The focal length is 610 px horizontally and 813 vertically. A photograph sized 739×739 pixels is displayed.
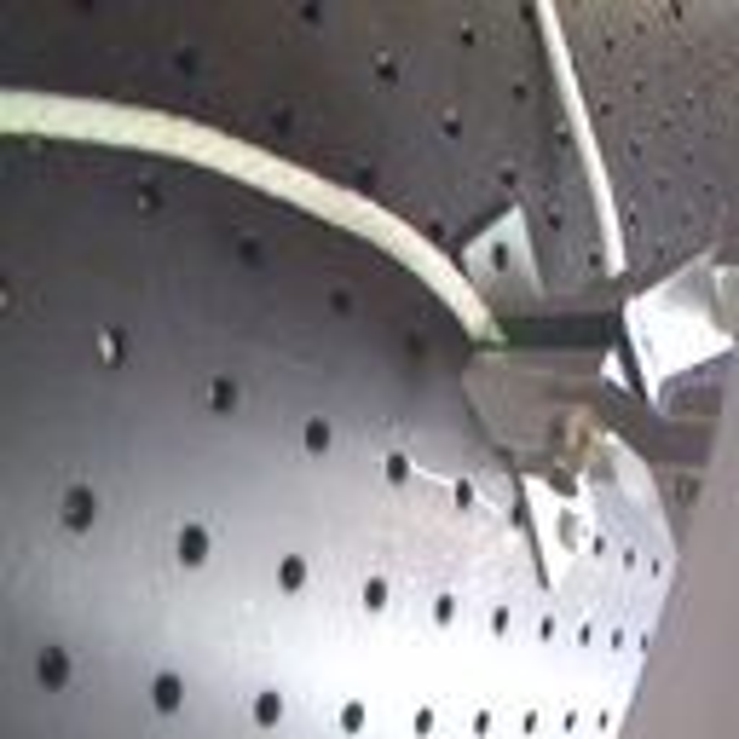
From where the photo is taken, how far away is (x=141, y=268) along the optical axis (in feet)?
0.38

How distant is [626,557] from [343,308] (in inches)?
5.84

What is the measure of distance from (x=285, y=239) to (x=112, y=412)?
0.05 meters

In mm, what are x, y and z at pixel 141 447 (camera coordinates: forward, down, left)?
(115, 11, 44)

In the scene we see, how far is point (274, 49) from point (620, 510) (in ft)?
0.56

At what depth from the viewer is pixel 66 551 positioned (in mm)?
106

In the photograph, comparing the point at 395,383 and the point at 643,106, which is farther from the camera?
the point at 643,106

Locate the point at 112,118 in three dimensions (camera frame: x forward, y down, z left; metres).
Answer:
(0.106, -0.036, 0.048)

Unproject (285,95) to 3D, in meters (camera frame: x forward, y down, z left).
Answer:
(0.136, -0.048, 0.019)

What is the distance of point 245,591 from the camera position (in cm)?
12.8

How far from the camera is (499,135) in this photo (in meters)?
0.18

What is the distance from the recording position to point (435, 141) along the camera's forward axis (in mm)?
163

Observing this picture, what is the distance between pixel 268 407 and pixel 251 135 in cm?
4.5

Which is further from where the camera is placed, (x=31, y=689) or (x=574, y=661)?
(x=574, y=661)

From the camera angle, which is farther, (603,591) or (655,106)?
(655,106)

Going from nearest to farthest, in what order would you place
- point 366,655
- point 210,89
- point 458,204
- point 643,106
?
point 210,89 < point 366,655 < point 458,204 < point 643,106

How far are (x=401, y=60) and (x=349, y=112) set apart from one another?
0.02 metres

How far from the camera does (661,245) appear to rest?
0.792 feet

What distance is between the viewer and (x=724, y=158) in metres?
0.29

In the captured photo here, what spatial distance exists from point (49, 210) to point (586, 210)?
17.1 cm

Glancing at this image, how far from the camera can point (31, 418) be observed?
0.337 feet

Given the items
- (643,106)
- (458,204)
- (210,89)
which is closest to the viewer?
(210,89)

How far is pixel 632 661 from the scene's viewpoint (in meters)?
0.22
